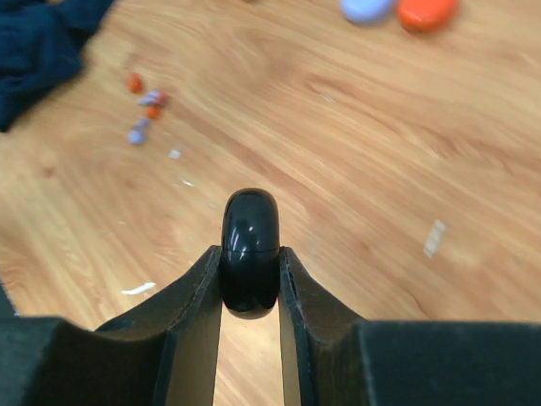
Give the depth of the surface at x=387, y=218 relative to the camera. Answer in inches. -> 11.0 inches
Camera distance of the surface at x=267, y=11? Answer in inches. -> 16.0 inches
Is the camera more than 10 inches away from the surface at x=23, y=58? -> yes
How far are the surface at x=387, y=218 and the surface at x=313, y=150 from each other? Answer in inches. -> 3.5 inches
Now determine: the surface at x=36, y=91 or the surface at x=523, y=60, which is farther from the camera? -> the surface at x=36, y=91
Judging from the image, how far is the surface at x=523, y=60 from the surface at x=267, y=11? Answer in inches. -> 10.0 inches
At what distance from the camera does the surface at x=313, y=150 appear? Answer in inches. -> 12.7 inches
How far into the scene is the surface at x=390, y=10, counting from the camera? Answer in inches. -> 13.7 inches
